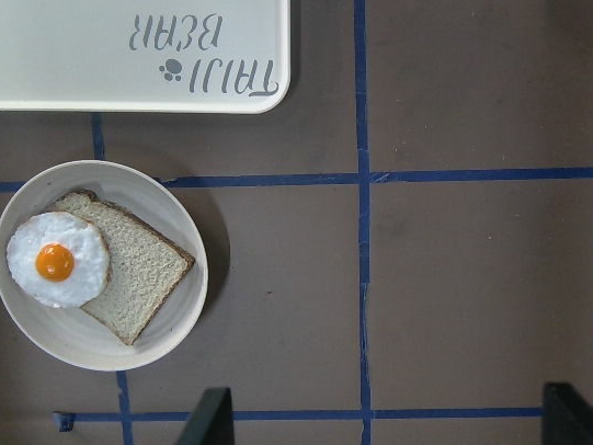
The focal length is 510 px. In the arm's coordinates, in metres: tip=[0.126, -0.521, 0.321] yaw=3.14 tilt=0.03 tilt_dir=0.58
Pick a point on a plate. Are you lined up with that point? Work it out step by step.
Plate: pixel (60, 333)
Spot straight below the gripper: (369, 236)
Gap right in the picture ≈ -0.298 m
Gap up in the picture ≈ -0.088 m
Picture right, in the arm's axes = (cos(yaw), sin(yaw)) = (cos(3.14), sin(3.14)) = (-1.000, 0.002)
Picture up, in the arm's axes = (-sin(yaw), cos(yaw)) = (-0.002, -1.000)
Move = gap right * picture right + gap up * picture up = -0.298 * (-1.000, 0.002) + (-0.088) * (-0.002, -1.000) = (0.298, 0.087) m
Goal = tip + move = (0.126, -0.521) + (0.298, 0.087) = (0.424, -0.434) m
Length of the move = sqrt(0.298^2 + 0.087^2) = 0.310 m
Lined up (within 0.02 m)? 0.310 >= 0.02, so no
